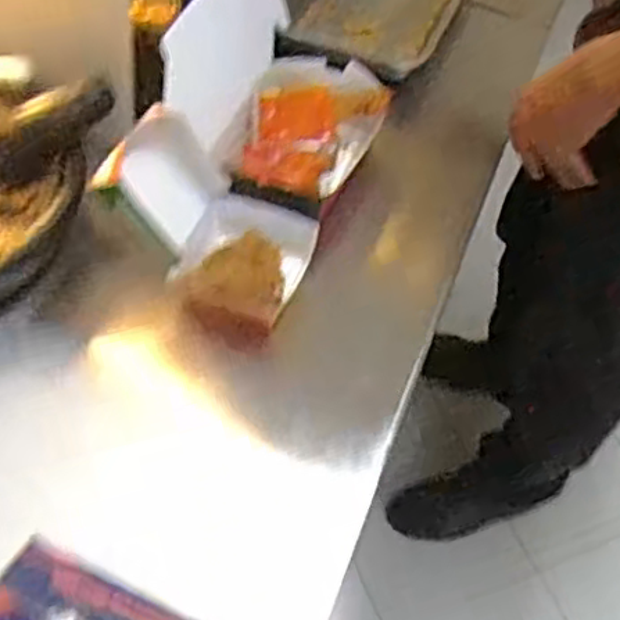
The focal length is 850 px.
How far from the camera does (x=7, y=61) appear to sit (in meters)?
0.895

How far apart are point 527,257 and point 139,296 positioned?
0.849m

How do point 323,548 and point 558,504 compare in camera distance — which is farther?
point 558,504

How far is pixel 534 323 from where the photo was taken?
154.5cm

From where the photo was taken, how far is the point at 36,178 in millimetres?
824

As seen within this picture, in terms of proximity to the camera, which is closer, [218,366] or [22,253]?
[22,253]

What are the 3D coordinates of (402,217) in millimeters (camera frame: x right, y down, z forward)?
(117, -117, 1085)

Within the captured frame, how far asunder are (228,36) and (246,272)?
0.813 feet

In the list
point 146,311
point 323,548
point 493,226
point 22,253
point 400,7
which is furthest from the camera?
point 493,226

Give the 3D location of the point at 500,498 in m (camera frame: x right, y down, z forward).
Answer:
(0.348, 0.346, 1.567)

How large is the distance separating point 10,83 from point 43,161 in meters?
0.123

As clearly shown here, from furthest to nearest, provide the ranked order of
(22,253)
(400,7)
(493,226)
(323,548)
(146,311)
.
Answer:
(493,226) → (400,7) → (323,548) → (146,311) → (22,253)

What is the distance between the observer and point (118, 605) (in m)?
0.620

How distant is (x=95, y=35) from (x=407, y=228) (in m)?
0.438

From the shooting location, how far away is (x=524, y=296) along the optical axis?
1.539 metres

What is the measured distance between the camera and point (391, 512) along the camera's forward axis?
158.6 cm

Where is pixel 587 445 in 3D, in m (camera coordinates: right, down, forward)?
(0.498, 0.244, 1.539)

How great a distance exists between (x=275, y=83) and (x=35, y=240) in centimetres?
31.7

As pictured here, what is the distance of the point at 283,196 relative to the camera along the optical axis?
0.810 meters

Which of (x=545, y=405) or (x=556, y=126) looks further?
(x=545, y=405)

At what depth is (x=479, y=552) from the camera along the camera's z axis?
1.568 metres

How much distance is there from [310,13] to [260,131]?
0.872 feet

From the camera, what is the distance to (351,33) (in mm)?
1073
